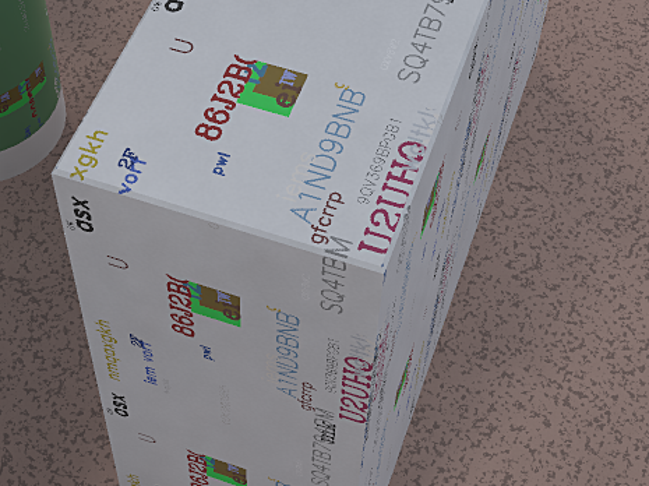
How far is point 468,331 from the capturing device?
1.385ft

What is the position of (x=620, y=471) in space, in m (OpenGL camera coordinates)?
(0.086, -0.066, -0.397)

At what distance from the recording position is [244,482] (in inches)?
12.50

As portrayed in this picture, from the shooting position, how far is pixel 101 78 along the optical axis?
47.6 centimetres

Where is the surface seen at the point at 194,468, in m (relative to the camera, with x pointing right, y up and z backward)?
(-0.031, -0.053, -0.321)

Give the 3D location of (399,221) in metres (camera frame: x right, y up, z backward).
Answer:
(0.013, 0.004, -0.234)

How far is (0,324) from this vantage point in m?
0.418

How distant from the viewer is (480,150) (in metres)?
0.361

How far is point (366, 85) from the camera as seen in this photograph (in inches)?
9.88

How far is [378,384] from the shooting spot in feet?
0.906

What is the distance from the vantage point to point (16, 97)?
423mm

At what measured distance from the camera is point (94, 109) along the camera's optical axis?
24.6 cm
